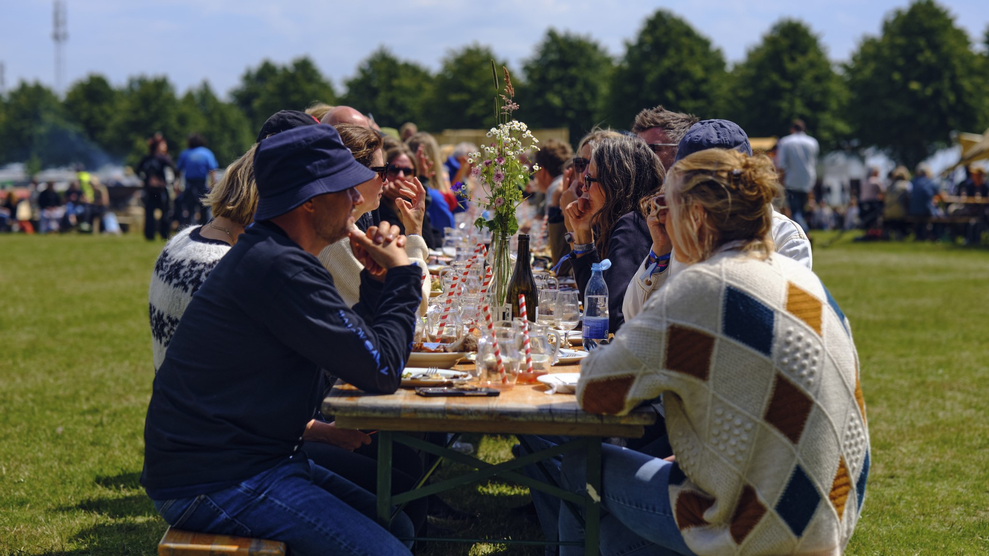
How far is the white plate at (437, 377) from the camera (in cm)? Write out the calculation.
Edge pixels: (401, 377), (472, 376)
Physical size ≈ 22.1 cm
Apparent size = √((472 - 401)² + (377 - 376)²) = 71 px
Focal length ≈ 850 px
Depth = focal length × physical size / apparent size = 850 × 22.1 / 71 = 264.6 cm
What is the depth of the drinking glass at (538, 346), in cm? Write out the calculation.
Edge pixels: (532, 322), (532, 383)
Physical size ≈ 20.1 cm
Apparent size = 383 - 322 = 61 px
Depth = focal length × physical size / apparent size = 850 × 20.1 / 61 = 280.1 cm
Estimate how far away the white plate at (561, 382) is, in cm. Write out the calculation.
Edge pixels: (537, 379), (579, 377)
Physical size ≈ 12.6 cm
Apparent size = √((579 - 537)² + (379 - 377)²) = 42 px
Depth = focal length × physical size / apparent size = 850 × 12.6 / 42 = 255.0 cm
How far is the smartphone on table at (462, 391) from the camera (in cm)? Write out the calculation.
Edge pixels: (415, 391), (499, 390)
Physical size ≈ 24.2 cm
Apparent size = √((499 - 415)² + (391 - 390)²) = 84 px
Depth = focal length × physical size / apparent size = 850 × 24.2 / 84 = 244.9 cm
